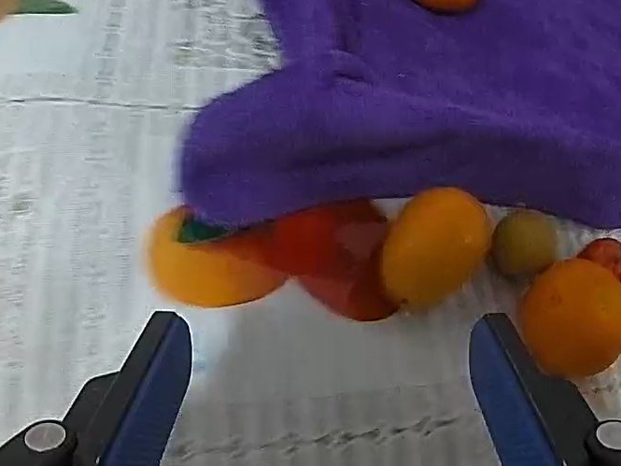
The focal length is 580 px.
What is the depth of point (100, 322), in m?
0.152
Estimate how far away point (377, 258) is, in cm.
19.0
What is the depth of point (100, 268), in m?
0.162
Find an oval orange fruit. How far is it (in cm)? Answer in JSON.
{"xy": [434, 246], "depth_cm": 17.1}
